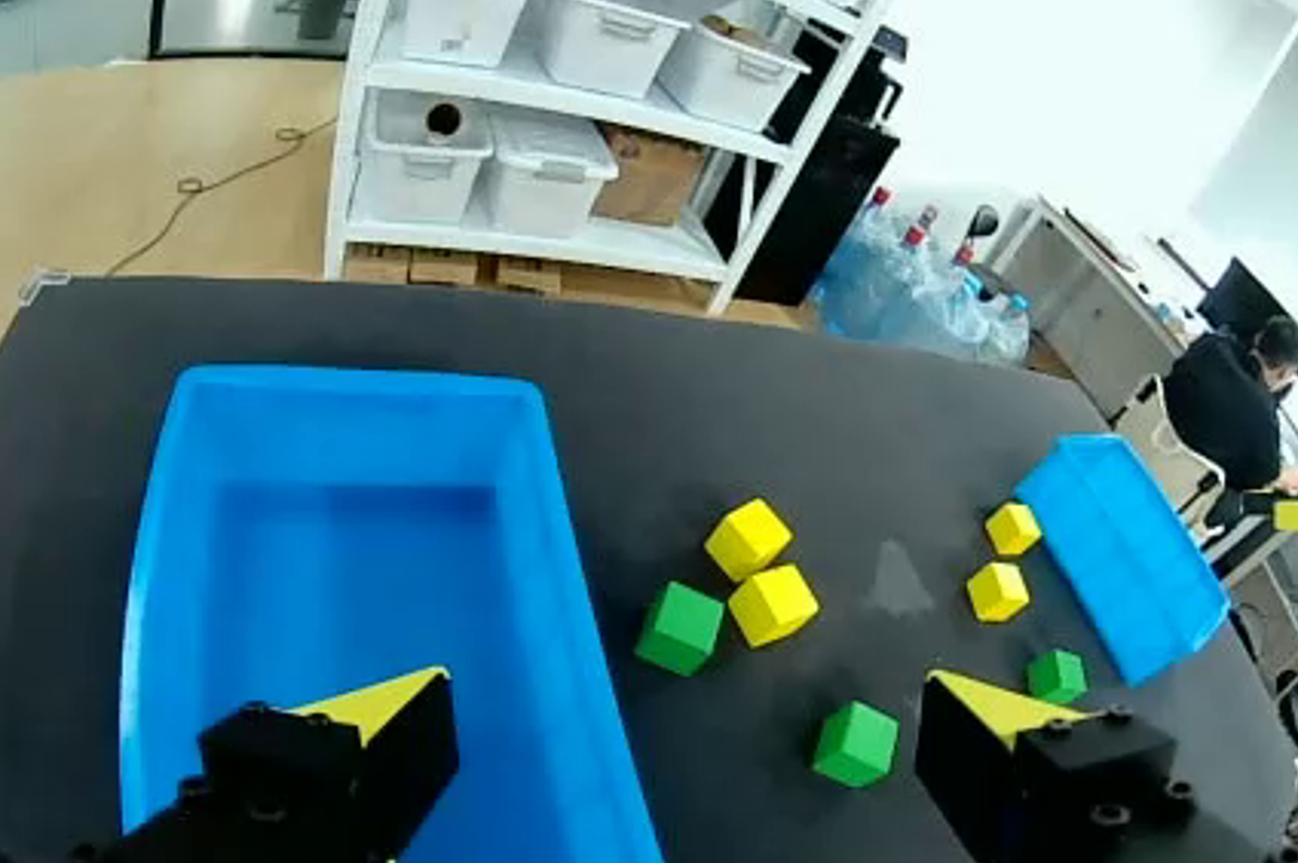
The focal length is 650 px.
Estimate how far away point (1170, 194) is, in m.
2.72
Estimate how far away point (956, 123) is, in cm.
219.2
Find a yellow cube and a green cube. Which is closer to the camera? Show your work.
Yellow cube: pixel (772, 601), depth: about 31.9 cm
Green cube: pixel (855, 739), depth: about 27.9 cm
Comparison: 27.9 < 31.9
Closer to the camera: green cube
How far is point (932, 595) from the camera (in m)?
0.41
